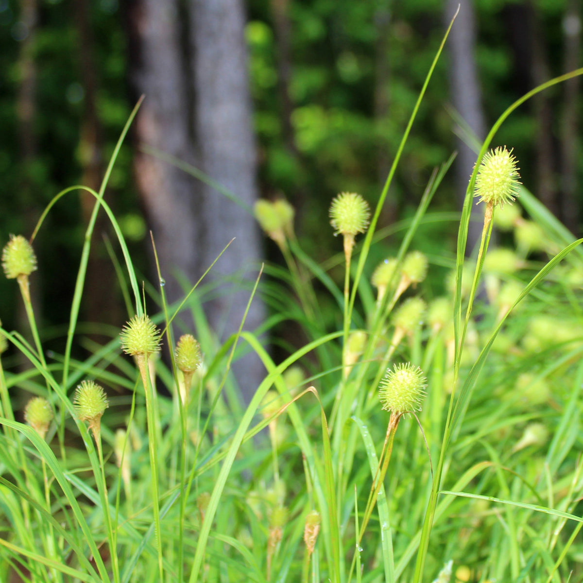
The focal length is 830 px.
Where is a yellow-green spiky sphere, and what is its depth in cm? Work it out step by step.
Position in the image: (497, 178)
Edge pixels: (493, 205), (502, 147)
Size in the image = sqrt((502 - 493)**2 + (205 - 147)**2) = 59 px
Actual size ~ 2.2 cm
Distance = focal length * actual size / size in the image = 830 * 2.2 / 59 = 30.9 cm
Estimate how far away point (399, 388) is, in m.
0.324
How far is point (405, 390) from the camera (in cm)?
32.3
